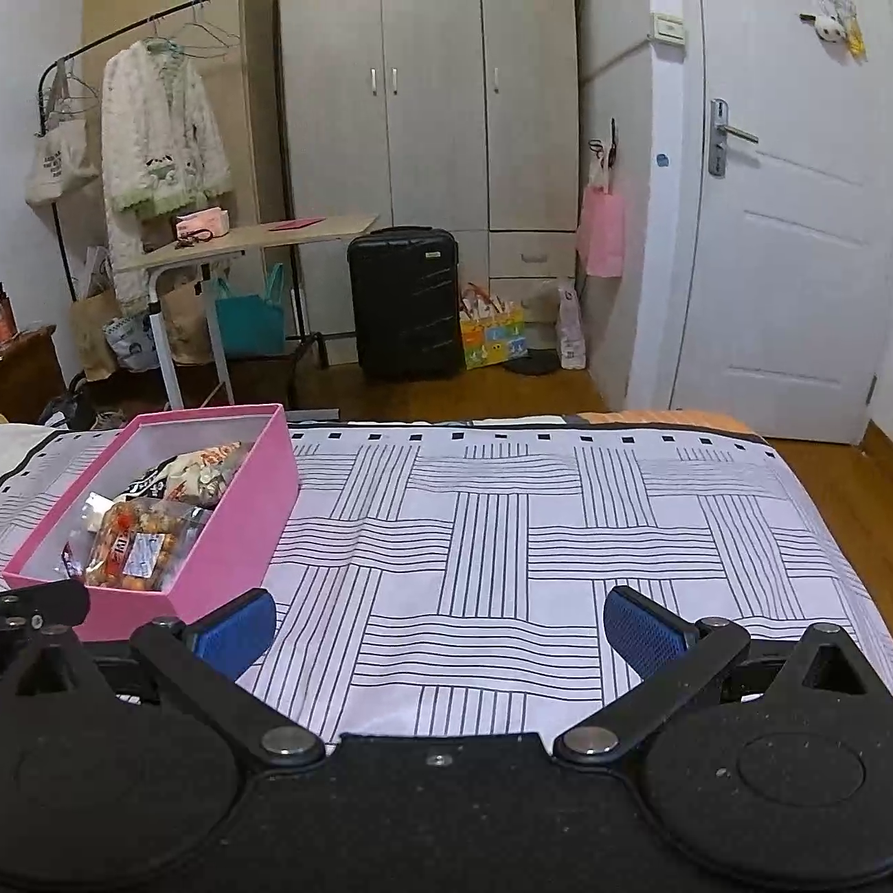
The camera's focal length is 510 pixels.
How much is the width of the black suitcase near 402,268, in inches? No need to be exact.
The black suitcase near 402,268 measures 13 in across.
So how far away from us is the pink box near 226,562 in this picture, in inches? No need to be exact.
Looking through the camera, the pink box near 226,562 is about 15 in away.
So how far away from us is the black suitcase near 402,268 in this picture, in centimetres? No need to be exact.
In camera coordinates, the black suitcase near 402,268 has a depth of 151 cm.
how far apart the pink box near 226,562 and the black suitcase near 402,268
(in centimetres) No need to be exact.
The distance separating the pink box near 226,562 and the black suitcase near 402,268 is roughly 135 cm.
